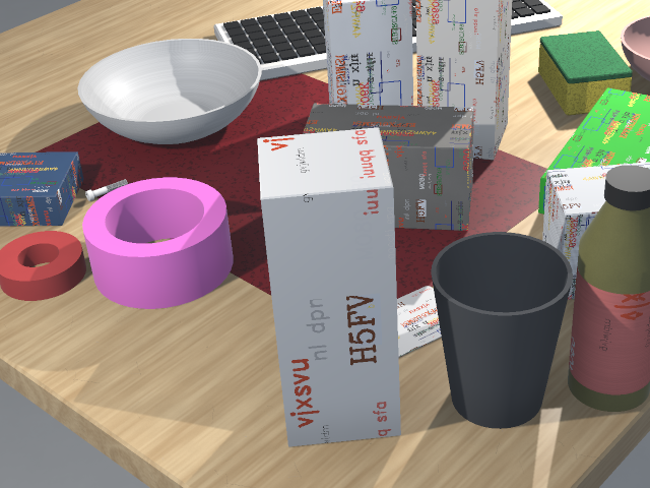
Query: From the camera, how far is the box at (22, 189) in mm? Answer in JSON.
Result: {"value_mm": 934}
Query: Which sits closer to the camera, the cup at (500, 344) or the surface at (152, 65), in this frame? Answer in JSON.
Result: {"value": "cup at (500, 344)"}
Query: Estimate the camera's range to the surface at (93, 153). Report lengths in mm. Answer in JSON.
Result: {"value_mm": 1038}
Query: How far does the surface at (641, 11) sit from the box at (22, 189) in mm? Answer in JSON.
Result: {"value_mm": 701}
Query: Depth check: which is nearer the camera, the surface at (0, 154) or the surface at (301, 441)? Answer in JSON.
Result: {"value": "surface at (301, 441)"}
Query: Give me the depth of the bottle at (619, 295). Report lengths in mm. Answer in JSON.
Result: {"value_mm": 666}
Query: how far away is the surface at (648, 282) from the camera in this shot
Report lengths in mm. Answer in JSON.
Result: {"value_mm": 661}
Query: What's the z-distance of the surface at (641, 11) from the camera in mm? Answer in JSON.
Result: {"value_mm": 1225}
